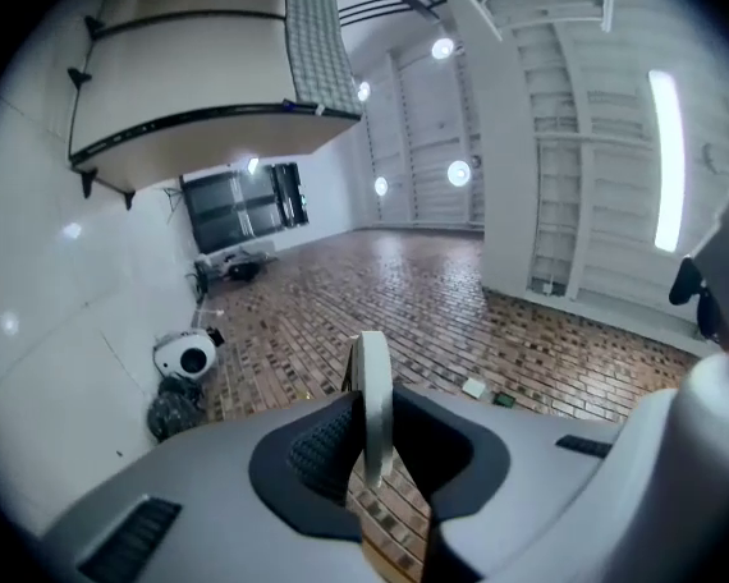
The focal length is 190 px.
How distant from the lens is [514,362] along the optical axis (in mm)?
852

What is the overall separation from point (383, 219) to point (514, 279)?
582.1 centimetres

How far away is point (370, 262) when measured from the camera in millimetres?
2812

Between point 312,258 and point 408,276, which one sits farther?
point 312,258

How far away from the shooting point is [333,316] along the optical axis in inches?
63.70

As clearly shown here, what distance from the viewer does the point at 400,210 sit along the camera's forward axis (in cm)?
587.4

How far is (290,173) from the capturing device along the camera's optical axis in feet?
15.71

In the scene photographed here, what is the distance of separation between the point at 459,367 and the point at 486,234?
1201 millimetres

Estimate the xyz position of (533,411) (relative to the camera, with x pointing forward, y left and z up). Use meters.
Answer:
(0.589, -0.736, -0.528)

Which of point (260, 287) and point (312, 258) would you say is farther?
point (312, 258)

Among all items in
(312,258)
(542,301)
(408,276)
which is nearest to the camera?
(542,301)

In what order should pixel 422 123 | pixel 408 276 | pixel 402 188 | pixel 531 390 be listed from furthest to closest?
1. pixel 402 188
2. pixel 422 123
3. pixel 408 276
4. pixel 531 390

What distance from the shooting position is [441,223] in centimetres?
474.8

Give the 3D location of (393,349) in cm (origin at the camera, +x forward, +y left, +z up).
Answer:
(114.9, -17.5, -35.9)

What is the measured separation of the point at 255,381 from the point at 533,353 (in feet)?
5.46

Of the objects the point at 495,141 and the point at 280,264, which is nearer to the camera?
the point at 495,141

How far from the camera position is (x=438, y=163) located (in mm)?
4331

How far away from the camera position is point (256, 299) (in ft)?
7.29

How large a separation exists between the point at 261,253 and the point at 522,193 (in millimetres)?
3702

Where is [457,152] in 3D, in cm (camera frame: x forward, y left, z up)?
(381.5, -222.3, 340.3)

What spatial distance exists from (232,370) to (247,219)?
464.7 cm

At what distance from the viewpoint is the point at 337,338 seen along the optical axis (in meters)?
1.34

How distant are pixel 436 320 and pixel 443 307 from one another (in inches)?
7.66
